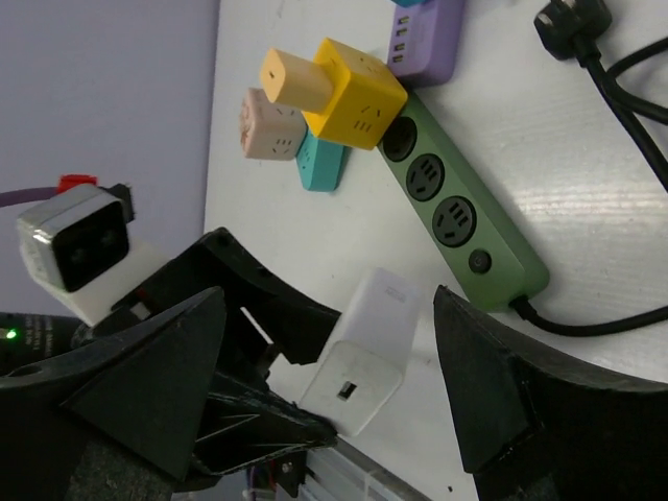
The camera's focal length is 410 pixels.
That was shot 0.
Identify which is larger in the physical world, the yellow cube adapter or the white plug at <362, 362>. the yellow cube adapter
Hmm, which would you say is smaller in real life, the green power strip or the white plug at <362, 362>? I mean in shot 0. the white plug
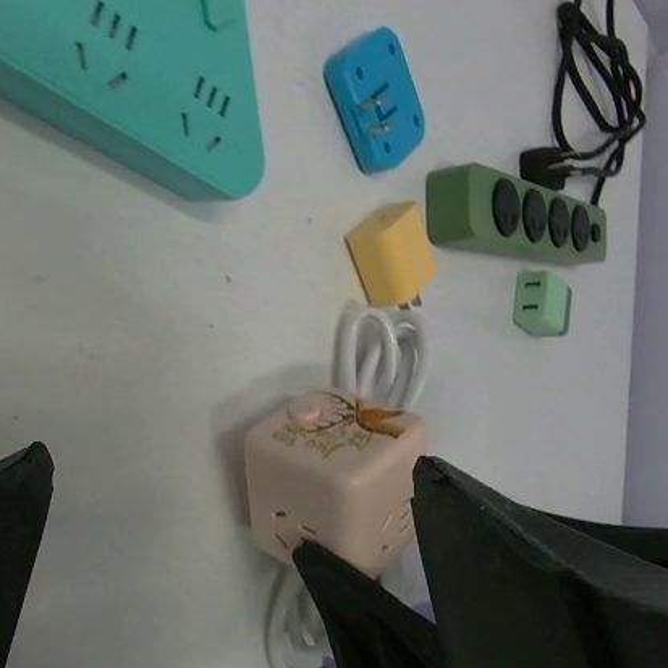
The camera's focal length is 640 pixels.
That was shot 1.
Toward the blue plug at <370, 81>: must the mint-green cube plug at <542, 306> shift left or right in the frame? left
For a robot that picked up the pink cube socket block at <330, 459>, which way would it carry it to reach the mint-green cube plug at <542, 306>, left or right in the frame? right
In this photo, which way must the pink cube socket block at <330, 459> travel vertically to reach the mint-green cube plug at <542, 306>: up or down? up
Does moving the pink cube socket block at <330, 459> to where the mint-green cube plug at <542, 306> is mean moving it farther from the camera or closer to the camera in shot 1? farther
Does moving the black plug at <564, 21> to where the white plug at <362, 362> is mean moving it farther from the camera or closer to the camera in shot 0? closer
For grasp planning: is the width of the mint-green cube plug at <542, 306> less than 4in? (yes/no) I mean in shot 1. yes
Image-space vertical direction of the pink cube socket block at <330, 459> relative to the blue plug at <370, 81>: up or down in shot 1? down
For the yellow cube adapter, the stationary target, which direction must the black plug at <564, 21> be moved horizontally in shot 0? left
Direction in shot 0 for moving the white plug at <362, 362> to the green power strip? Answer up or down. up
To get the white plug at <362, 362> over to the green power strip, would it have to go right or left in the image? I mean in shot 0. right
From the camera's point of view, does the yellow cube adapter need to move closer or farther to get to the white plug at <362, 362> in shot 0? closer
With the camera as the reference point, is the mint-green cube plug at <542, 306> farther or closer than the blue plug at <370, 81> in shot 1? farther
